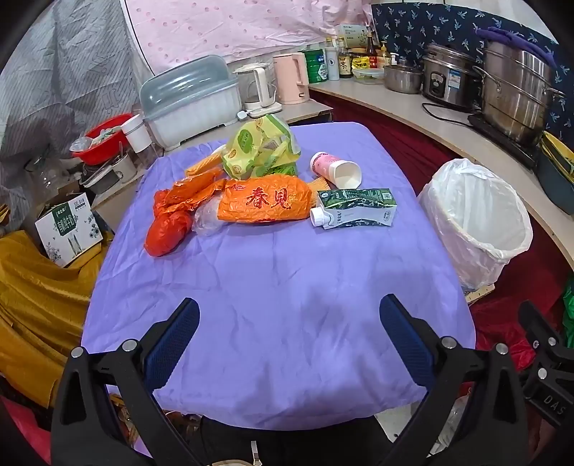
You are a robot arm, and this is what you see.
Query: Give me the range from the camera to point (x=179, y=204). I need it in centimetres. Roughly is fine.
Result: Maybe 34 centimetres.
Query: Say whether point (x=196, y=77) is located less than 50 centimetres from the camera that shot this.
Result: no
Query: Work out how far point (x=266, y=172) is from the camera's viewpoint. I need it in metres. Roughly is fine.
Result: Its depth is about 0.41 metres.
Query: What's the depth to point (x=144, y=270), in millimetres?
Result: About 339 millimetres.
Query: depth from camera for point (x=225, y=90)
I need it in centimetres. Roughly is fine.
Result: Approximately 68 centimetres.
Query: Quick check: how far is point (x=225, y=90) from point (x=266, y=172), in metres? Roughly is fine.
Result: I get 0.53 metres.
